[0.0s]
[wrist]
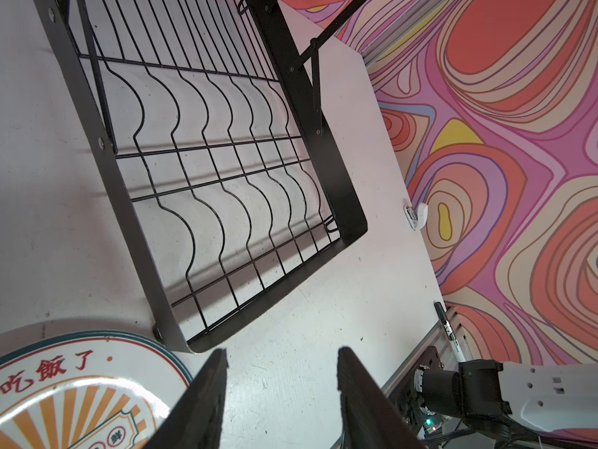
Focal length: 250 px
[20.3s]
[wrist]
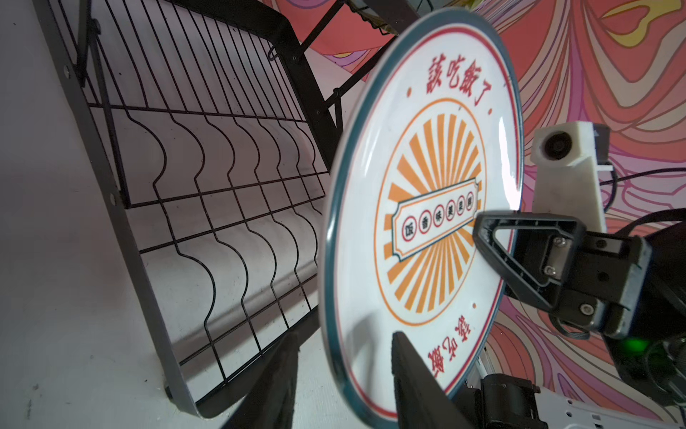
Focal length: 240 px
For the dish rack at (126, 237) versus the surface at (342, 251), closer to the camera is the surface at (342, 251).
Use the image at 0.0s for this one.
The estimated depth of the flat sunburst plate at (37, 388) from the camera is fifteen centimetres.
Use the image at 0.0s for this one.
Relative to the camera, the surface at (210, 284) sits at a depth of twenty-three centimetres.
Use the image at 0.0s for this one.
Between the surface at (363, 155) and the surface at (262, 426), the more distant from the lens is the surface at (363, 155).
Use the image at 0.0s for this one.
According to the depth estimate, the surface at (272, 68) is thirty-nine centimetres from the camera.
